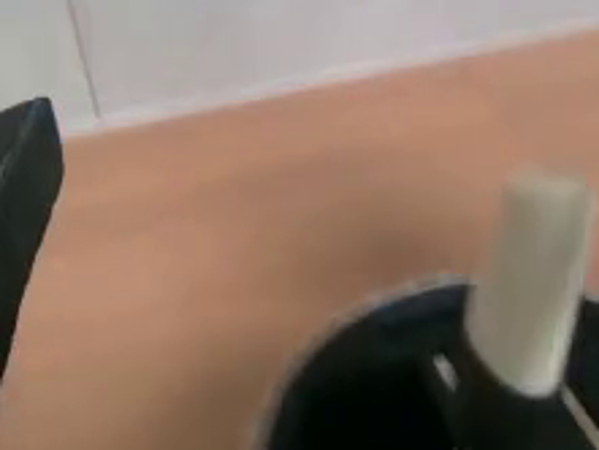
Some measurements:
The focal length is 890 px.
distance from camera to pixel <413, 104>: 28.5 in.
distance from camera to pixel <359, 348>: 10.7 in.
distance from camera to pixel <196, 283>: 22.8 in.
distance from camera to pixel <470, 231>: 24.1 in.
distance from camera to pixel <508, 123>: 28.3 in.
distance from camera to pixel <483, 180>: 25.8 in.
